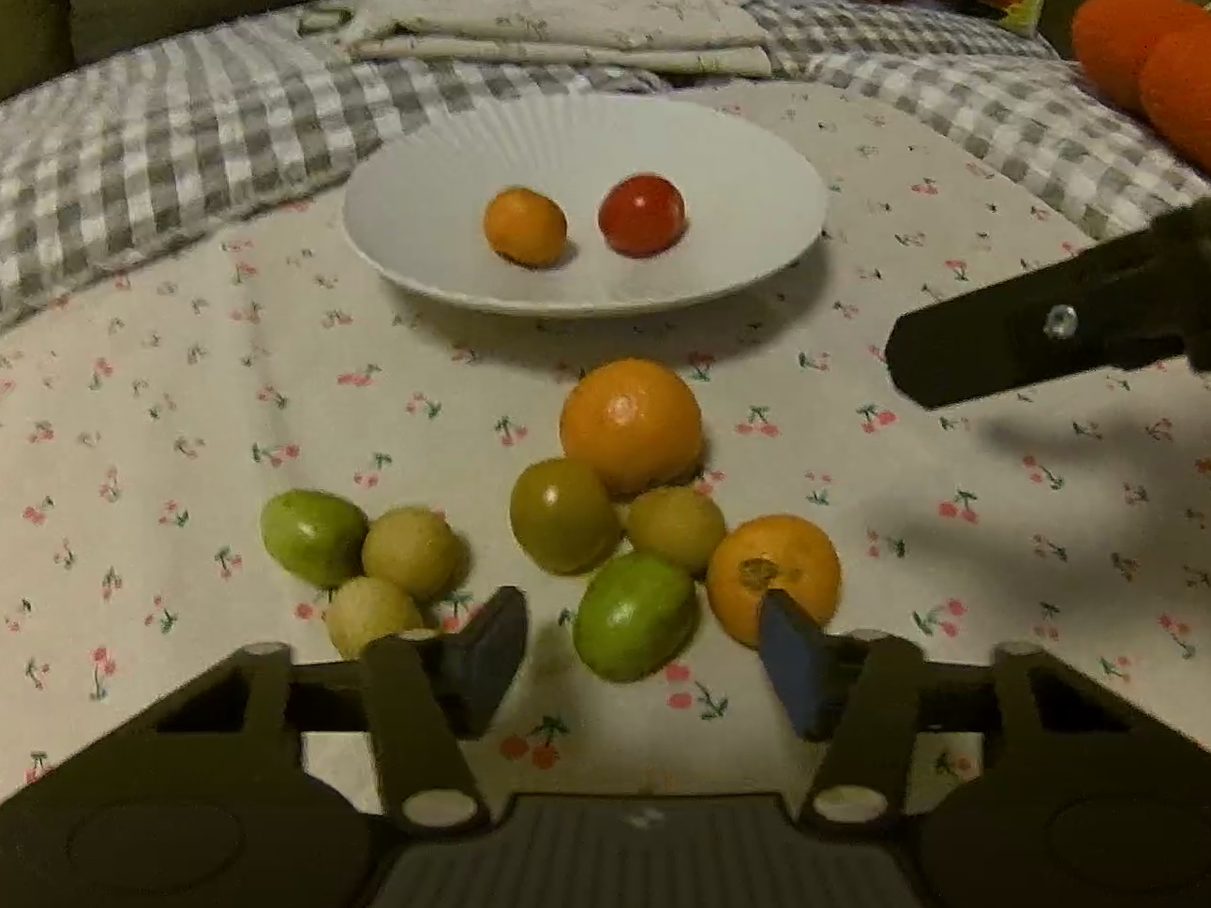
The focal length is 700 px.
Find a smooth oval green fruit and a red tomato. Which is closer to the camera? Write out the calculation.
Smooth oval green fruit: pixel (561, 517), depth ≈ 18.9 cm
Red tomato: pixel (640, 221), depth ≈ 29.4 cm
Compare the depths: 18.9 < 29.4
Closer to the camera: smooth oval green fruit
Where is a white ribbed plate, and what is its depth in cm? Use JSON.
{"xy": [755, 200], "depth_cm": 31.0}
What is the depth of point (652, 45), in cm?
43.8
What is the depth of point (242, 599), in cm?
18.3
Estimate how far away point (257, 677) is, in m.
0.082
